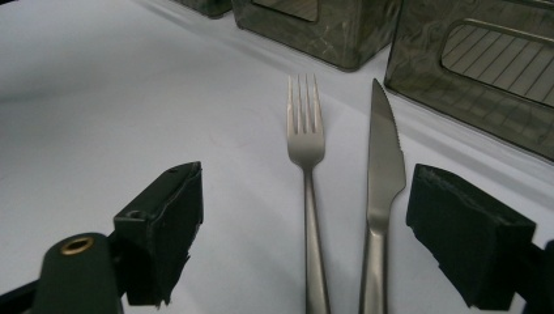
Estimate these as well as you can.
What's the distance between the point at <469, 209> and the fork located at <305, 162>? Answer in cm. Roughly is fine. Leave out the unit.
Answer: 11
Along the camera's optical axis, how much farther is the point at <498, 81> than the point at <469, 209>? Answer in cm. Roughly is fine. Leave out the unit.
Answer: 13
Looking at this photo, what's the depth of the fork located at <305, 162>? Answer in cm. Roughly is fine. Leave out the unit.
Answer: 17
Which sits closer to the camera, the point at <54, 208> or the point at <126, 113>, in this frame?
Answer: point at <54, 208>
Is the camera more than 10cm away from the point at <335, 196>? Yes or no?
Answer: yes
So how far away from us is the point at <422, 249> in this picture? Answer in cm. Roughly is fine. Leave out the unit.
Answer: 14
